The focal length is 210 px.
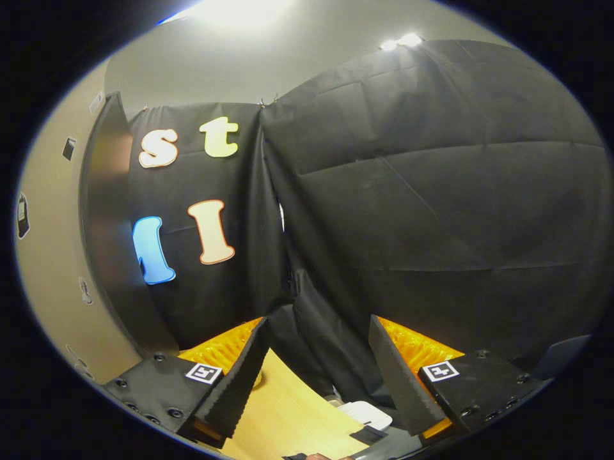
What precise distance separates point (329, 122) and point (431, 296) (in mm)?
746

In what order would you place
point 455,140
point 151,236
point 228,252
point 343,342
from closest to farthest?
1. point 455,140
2. point 151,236
3. point 343,342
4. point 228,252

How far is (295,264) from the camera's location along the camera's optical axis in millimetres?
972

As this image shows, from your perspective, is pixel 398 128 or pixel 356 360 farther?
pixel 356 360

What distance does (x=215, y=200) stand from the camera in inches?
34.77

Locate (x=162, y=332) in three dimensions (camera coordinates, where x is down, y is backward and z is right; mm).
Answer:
(349, -431, -451)

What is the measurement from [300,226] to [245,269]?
0.38 meters

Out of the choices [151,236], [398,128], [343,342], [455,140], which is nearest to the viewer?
[455,140]

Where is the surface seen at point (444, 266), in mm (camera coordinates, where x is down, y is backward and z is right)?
(105, -436, 357)

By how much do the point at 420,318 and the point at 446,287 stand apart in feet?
0.47

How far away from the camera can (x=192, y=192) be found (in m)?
0.82

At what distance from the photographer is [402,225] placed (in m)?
0.52

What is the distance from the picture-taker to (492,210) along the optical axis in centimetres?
33.2

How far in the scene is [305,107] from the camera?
2.476ft

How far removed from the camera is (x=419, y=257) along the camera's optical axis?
0.49m

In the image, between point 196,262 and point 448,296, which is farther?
point 196,262

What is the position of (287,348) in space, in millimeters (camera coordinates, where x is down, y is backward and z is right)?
(709, -910, -113)

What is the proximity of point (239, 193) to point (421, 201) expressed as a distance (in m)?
0.81

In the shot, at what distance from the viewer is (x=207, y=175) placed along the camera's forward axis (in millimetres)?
862

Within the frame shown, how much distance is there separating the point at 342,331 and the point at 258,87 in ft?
5.51

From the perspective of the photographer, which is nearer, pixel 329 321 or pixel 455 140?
pixel 455 140

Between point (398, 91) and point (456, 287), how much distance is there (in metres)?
0.68

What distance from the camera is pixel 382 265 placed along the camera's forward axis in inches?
22.66
